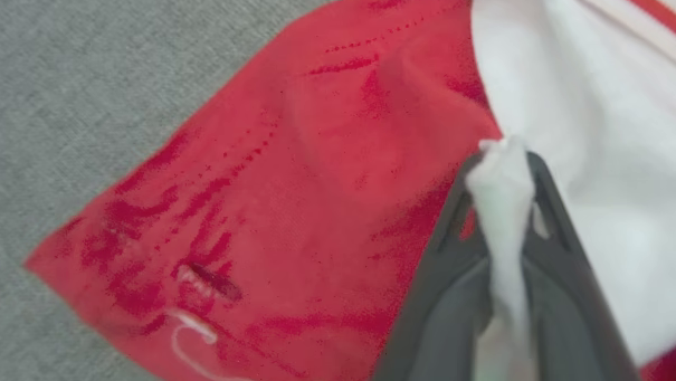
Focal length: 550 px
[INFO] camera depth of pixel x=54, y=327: 14.6cm
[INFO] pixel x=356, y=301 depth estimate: 11.9cm
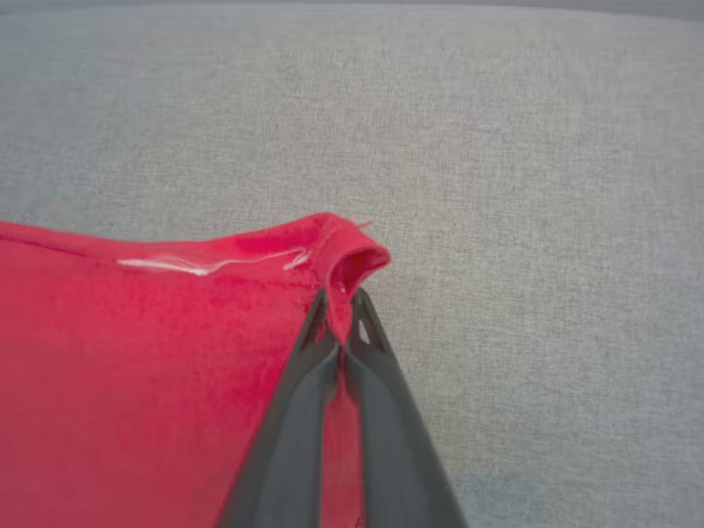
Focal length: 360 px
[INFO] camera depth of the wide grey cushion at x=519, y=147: 21.7cm
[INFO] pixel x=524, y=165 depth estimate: 21.4cm
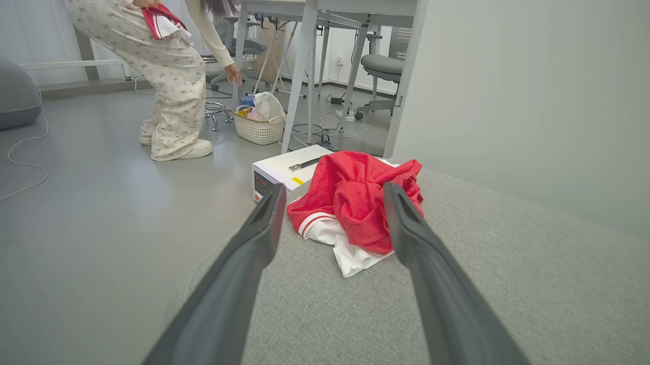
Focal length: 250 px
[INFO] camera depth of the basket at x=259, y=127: 140.2cm
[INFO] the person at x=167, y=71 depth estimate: 99.2cm
